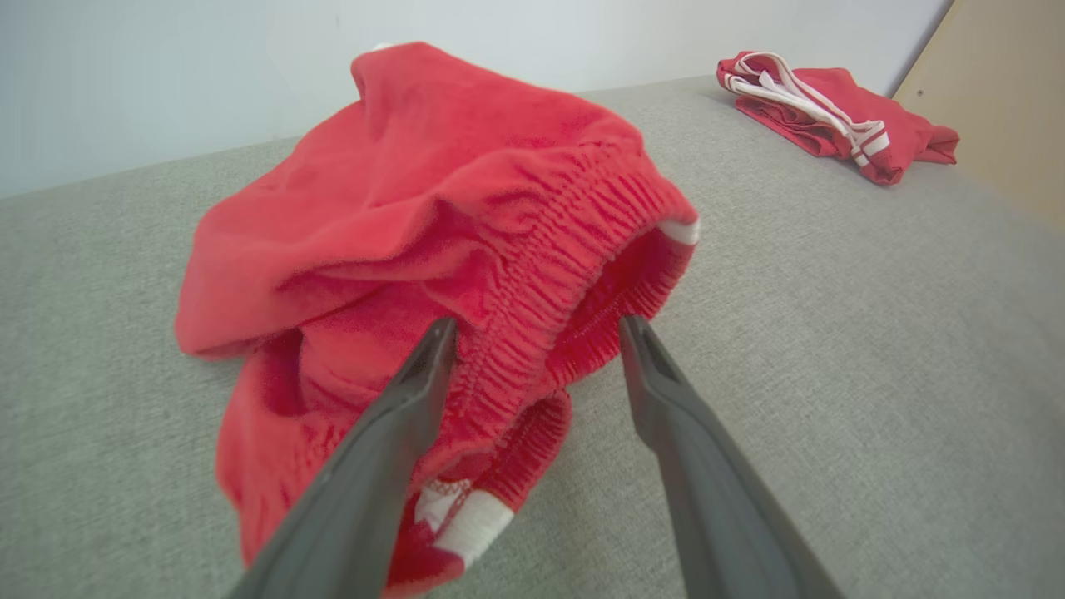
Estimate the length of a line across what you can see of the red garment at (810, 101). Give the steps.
Real span ≈ 17.6 cm
Endpoints: (734, 59), (914, 159)
Span in pixels = √((914 - 734)² + (159 - 59)²) = 206 px
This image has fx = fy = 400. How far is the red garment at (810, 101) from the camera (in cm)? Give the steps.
Depth = focal length · real span / span in pixels = 400 · 17.6 / 206 = 34.2 cm
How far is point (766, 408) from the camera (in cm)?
16.7
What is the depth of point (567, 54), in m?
0.527
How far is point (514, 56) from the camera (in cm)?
49.5
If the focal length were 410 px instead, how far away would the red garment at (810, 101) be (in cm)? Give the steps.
Depth = focal length · real span / span in pixels = 410 · 17.6 / 206 = 35.0 cm
